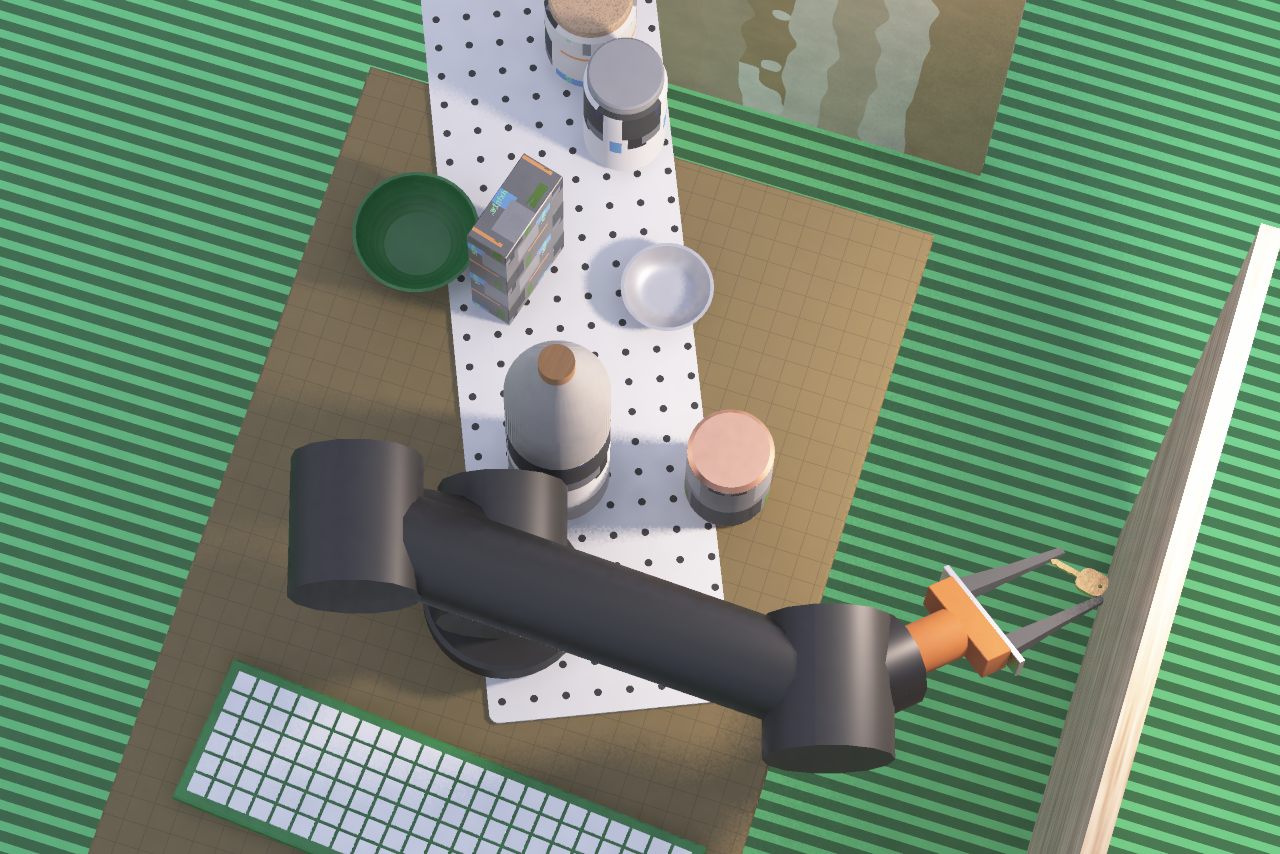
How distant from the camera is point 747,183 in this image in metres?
3.69

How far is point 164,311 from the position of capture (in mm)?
4439

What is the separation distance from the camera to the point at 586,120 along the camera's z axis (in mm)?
3624

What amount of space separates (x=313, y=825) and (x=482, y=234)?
20.36 inches

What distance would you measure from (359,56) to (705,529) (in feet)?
3.67

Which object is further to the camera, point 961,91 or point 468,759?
point 961,91

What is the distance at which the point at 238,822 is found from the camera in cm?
350.0

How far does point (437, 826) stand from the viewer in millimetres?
3500

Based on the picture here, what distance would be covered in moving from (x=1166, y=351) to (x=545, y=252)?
1055mm

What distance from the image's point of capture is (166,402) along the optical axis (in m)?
4.41

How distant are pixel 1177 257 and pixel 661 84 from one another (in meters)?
1.08

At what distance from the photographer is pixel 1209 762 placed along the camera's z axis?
4307 mm

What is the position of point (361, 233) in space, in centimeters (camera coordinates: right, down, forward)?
(-24.4, -17.0, 364.0)

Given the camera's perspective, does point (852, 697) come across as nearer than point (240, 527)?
Yes

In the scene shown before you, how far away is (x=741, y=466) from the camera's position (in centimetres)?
349.3

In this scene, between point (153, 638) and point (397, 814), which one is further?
point (153, 638)

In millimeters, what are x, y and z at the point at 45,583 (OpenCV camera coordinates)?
(-622, 164, 4349)
